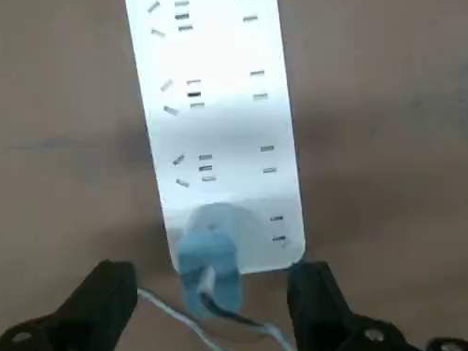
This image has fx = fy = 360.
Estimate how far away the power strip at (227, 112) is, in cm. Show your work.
Actual size ≈ 8.1 cm
Edge pixels: (147, 125), (290, 102)
Size in pixels = √((290 - 147)² + (125 - 102)²) = 145 px
Distance = focal length × actual size / size in pixels = 360 × 8.1 / 145 = 20.1 cm
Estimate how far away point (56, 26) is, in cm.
21.3
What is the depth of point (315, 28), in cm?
21.7
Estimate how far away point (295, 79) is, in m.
0.221
